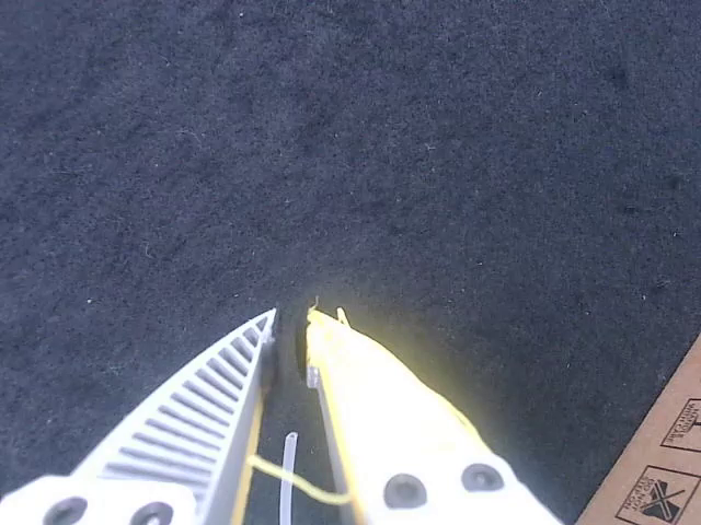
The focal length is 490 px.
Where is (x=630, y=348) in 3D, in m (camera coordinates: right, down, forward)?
(0.128, 0.039, 0.226)

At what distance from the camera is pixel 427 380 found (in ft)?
0.659

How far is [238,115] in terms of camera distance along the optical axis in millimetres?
225

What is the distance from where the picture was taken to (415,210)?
22.9cm

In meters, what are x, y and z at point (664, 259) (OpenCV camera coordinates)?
(0.151, -0.001, 0.238)

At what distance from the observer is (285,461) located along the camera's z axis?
0.581 ft

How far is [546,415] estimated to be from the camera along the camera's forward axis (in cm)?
21.0

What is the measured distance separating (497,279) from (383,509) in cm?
16.7

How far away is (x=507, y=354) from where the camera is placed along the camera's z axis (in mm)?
215

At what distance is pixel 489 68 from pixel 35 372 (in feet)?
0.790

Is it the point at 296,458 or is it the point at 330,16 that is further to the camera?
the point at 330,16

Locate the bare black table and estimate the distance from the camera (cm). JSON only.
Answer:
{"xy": [330, 131], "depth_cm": 23.0}

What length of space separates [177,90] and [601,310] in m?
0.219

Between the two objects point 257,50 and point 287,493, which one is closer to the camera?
point 287,493

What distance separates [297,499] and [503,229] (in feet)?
0.480

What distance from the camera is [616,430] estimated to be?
8.33 inches

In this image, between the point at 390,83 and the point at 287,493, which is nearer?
the point at 287,493

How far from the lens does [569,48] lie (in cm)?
26.4
